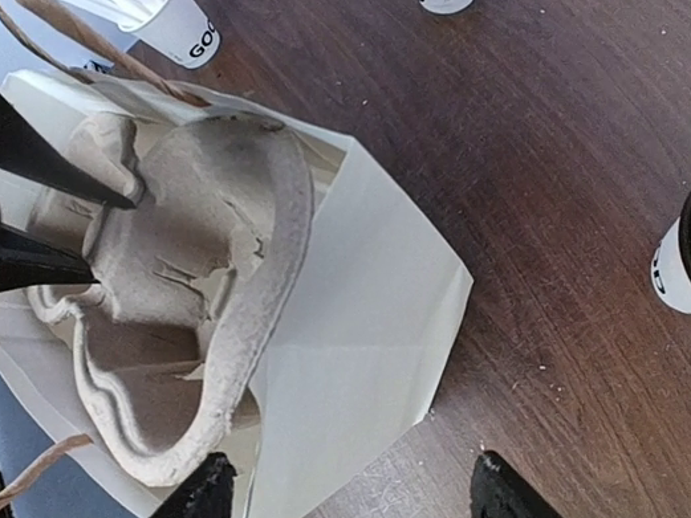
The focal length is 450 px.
Between pixel 467,464 and pixel 77,296, the one more in the foreground is pixel 77,296.
The range from the camera to pixel 179,66 is 52.0 cm.
The distance from the camera to pixel 218,45 is 50.0 cm.
In the real scene, pixel 496,56 and pixel 218,45 are separated by 33.5 cm, point to point.
Measured point to point, pixel 199,139 and pixel 528,48 are 34.7 cm apart.
As far as I can tell, pixel 528,48 is 36.0 cm from the camera.
Of pixel 496,56 and pixel 199,139, the more distant from the viewpoint is pixel 496,56.
